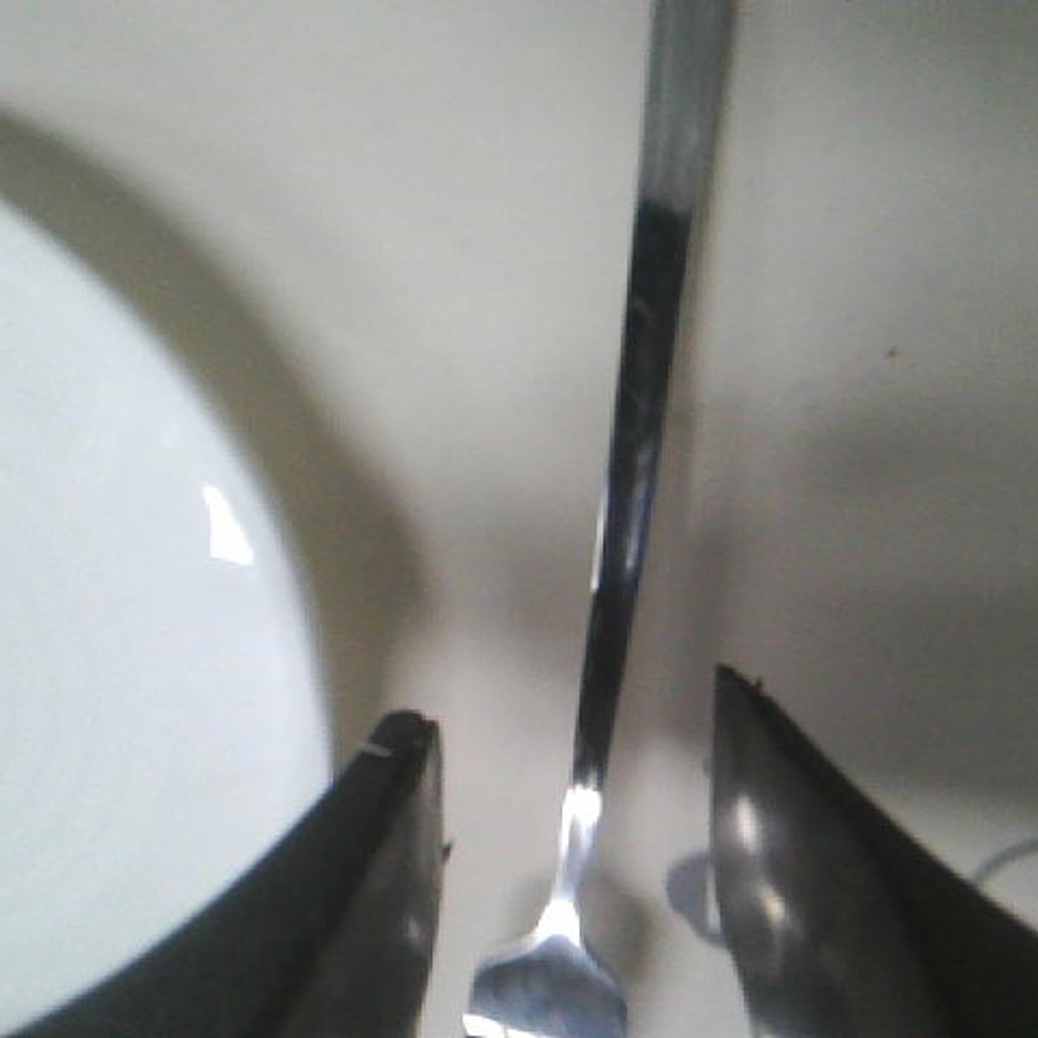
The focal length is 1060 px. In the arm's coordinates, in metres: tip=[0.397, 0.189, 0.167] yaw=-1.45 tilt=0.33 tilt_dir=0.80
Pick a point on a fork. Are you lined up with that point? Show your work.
Fork: pixel (537, 989)
Going straight down, the gripper lands at: (649, 671)
Error right in the picture: about -0.017 m
Error up in the picture: about -0.045 m
Picture right, in the arm's axes = (cos(yaw), sin(yaw)) = (cos(-1.45), sin(-1.45)) = (0.121, -0.993)
Picture up, in the arm's axes = (-sin(yaw), cos(yaw)) = (0.993, 0.121)
Move = error right * picture right + error up * picture up = -0.017 * (0.121, -0.993) + (-0.045) * (0.993, 0.121) = (-0.047, 0.011) m
Goal = tip + move = (0.397, 0.189) + (-0.047, 0.011) = (0.350, 0.200) m
Length of the move = sqrt((-0.047)^2 + 0.011^2) = 0.048 m
Lined up (within 0.02 m)? 0.048 >= 0.02, so no
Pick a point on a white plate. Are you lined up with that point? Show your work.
White plate: pixel (104, 725)
Going straight down, the gripper lands at: (649, 671)
Error right in the picture: about -0.090 m
Error up in the picture: about -0.010 m
Picture right, in the arm's axes = (cos(yaw), sin(yaw)) = (cos(-1.45), sin(-1.45)) = (0.121, -0.993)
Picture up, in the arm's axes = (-sin(yaw), cos(yaw)) = (0.993, 0.121)
Move = error right * picture right + error up * picture up = -0.090 * (0.121, -0.993) + (-0.010) * (0.993, 0.121) = (-0.021, 0.088) m
Goal = tip + move = (0.397, 0.189) + (-0.021, 0.088) = (0.376, 0.277) m
Length of the move = sqrt((-0.021)^2 + 0.088^2) = 0.090 m
Lined up (within 0.02 m)? 0.090 >= 0.02, so no
